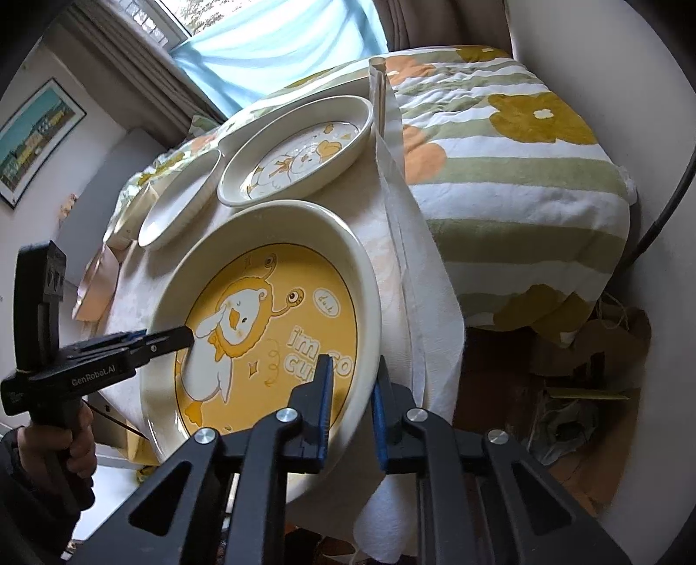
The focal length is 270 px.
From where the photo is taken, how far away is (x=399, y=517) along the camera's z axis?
0.097m

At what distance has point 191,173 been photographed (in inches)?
13.81

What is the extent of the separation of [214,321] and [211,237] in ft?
0.225

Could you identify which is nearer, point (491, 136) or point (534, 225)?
point (534, 225)

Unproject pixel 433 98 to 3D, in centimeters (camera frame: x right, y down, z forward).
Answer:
(22.5, -52.9, 53.6)

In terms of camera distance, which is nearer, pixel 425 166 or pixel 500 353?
pixel 425 166

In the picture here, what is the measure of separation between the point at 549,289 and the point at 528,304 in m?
0.063

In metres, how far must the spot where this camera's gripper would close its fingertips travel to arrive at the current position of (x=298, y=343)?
0.038

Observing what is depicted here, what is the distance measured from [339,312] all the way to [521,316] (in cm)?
51.6

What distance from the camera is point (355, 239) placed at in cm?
13.1

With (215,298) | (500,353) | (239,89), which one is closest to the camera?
(215,298)

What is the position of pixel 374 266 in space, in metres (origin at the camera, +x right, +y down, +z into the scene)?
(0.015, -0.019, 0.162)

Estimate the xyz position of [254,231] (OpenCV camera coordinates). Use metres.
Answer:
(-0.072, -0.050, 0.189)

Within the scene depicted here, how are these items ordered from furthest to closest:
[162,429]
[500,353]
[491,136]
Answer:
[500,353]
[491,136]
[162,429]

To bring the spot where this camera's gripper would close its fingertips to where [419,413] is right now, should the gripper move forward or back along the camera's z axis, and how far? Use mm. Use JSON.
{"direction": "back", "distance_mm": 51}

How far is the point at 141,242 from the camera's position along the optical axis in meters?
0.294

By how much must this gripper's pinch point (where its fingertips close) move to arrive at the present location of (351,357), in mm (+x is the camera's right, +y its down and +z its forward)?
(0, -6, 4)

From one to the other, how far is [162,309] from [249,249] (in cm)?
9.4

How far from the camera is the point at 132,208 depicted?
0.378 m

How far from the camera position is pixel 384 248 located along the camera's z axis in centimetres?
16.4

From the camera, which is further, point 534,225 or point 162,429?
point 534,225

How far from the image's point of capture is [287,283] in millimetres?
175

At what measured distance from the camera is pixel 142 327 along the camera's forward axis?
0.829ft

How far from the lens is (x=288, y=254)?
0.600 ft

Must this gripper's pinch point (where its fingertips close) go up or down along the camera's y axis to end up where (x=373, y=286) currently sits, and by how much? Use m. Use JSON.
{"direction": "up", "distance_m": 0.041}

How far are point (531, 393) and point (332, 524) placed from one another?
30.03 inches

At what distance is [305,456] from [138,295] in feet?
1.207
